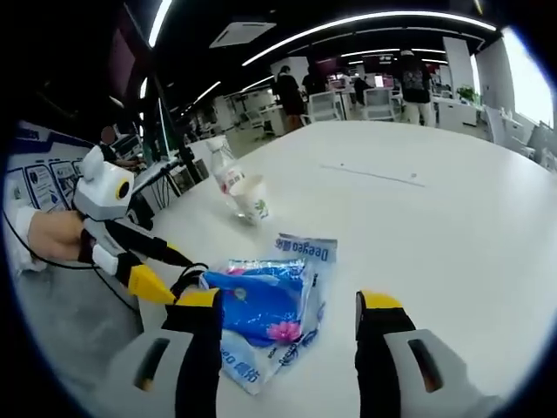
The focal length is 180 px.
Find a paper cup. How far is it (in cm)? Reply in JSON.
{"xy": [248, 192], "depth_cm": 30.9}
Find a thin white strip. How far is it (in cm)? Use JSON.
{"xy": [218, 83], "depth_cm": 412.5}
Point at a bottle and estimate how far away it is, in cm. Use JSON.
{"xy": [227, 170], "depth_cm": 33.9}
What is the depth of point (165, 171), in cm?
54.6
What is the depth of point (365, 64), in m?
2.17
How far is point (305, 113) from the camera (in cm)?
290.8
